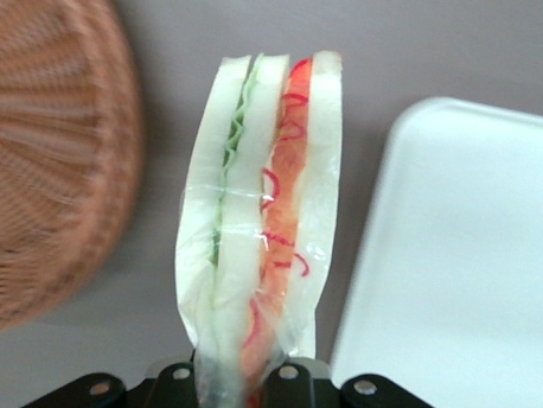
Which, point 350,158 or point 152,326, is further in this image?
point 152,326

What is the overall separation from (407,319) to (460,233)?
0.078 metres

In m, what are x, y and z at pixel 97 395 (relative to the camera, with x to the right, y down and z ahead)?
(-0.040, 0.044, 0.108)

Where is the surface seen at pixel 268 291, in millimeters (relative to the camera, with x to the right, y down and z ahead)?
(-1, 24, 128)

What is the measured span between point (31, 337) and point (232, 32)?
0.281 m

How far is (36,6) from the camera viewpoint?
27.5 centimetres

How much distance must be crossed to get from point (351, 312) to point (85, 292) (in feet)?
0.661

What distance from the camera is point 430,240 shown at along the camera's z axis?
0.329m

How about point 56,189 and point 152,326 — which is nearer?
point 56,189

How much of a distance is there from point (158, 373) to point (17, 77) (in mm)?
240

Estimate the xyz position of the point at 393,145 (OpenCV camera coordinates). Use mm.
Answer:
(82, -40, 306)

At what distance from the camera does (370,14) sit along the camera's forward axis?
28.4 centimetres

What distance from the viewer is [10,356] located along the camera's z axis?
374mm

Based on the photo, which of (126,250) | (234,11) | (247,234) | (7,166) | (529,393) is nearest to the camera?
(247,234)

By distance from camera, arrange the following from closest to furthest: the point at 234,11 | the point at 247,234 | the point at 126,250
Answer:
the point at 247,234
the point at 234,11
the point at 126,250

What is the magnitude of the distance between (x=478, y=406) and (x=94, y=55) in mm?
380

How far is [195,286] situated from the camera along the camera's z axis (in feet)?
0.431

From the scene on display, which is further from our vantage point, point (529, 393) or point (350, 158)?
point (529, 393)

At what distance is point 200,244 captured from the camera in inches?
5.34

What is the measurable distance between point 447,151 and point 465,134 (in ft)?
0.052

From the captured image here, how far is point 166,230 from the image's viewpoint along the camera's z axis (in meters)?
0.334

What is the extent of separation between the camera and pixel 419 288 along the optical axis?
34.2 centimetres

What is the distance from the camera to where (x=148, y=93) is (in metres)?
0.303
